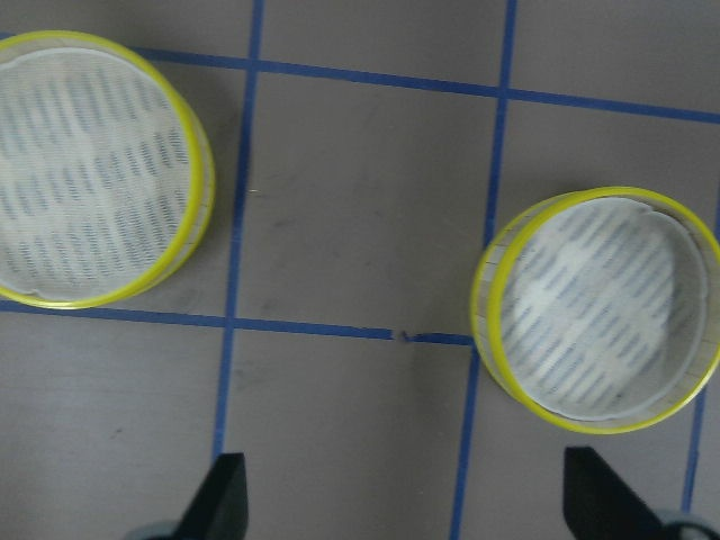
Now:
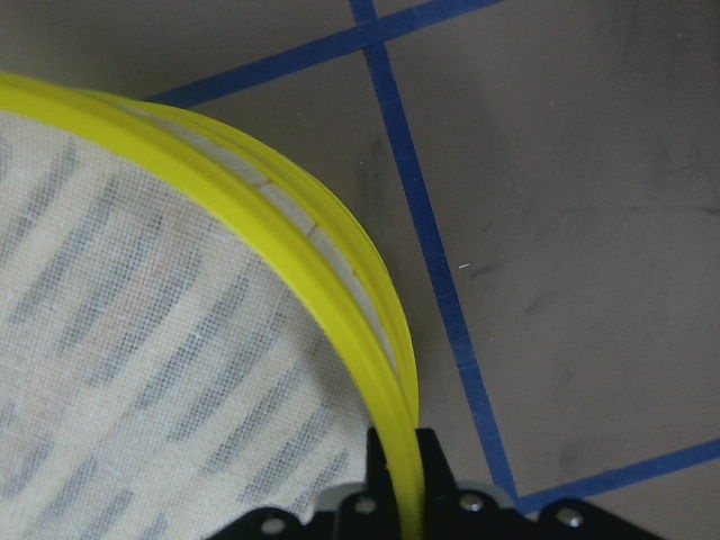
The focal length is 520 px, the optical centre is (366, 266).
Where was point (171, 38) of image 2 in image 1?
[156, 26]
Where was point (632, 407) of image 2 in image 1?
[308, 293]
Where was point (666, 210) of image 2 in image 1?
[357, 204]
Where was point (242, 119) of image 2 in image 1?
[174, 77]
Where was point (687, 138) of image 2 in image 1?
[378, 175]
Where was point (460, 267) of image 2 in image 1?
[252, 190]
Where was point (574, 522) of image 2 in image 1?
on the gripper
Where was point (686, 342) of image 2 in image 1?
[345, 271]
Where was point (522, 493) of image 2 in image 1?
[238, 316]
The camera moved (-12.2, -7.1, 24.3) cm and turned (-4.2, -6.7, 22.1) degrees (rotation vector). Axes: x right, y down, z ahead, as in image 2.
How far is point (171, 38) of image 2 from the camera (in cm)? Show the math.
In image 1: (156, 26)
Lens distortion: small
With the camera's turn undone = (156, 26) rotated by (4.2, 6.7, -22.1) degrees = (138, 77)
Shift in y = 77 - 38 = 39 px
Pixels from centre = 77 - 266 = -189 px
Depth = (focal length × move down - pixels from centre × move ahead) / shift = (520 × (-7.1) - (-189) × 24.3) / 39 = (-3692 - (-4592.7)) / 39 = 900.7 / 39 = 23.1 cm
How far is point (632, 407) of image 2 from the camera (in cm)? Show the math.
In image 1: (308, 293)
Lens distortion: small
With the camera's turn undone = (308, 293) rotated by (4.2, 6.7, -22.1) degrees = (375, 264)
Shift in x = 375 - 632 = -257 px
Pixels from centre = 375 - 366 = 9 px
Depth = (focal length × move right - pixels from centre × move ahead) / shift = (520 × (-12.2) - 9 × 24.3) / (-257) = (-6344 - 218.7) / (-257) = -6562.7 / (-257) = 25.5 cm
